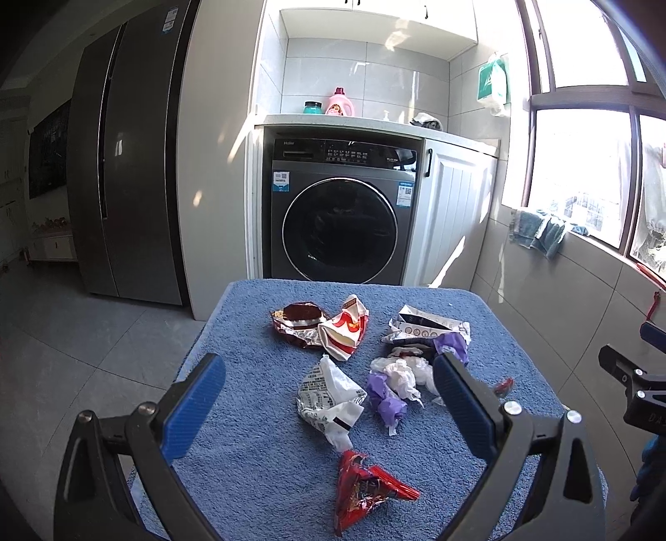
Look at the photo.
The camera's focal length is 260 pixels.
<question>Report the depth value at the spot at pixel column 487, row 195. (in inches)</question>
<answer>39.4</answer>
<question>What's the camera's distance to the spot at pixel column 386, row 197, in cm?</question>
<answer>97.6</answer>
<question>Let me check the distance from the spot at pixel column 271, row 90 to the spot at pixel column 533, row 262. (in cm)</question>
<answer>143.3</answer>
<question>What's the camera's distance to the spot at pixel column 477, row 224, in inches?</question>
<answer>41.8</answer>
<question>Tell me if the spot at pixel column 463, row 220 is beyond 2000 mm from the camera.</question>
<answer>no</answer>
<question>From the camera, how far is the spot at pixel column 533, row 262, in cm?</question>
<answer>75.4</answer>
